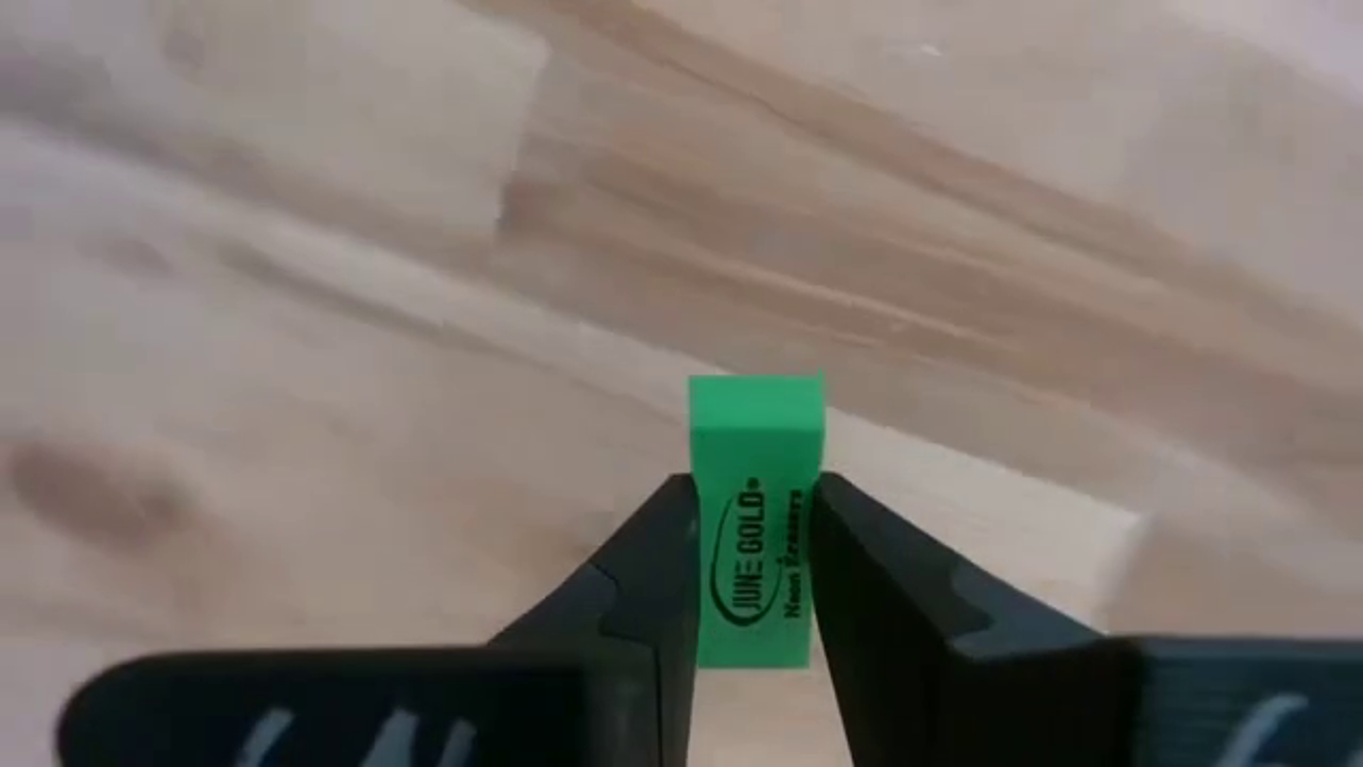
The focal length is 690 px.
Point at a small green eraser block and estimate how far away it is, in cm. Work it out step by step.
Position in the image: (757, 429)
Endpoints: (757, 376), (757, 667)
Size in pixels = 667 - 376 = 291 px
Physical size: about 4.4 cm
Depth = focal length * physical size / size in pixels = 690 * 4.4 / 291 = 10.4 cm
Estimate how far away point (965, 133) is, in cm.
12.5
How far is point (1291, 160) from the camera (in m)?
0.129
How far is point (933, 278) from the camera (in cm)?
13.1
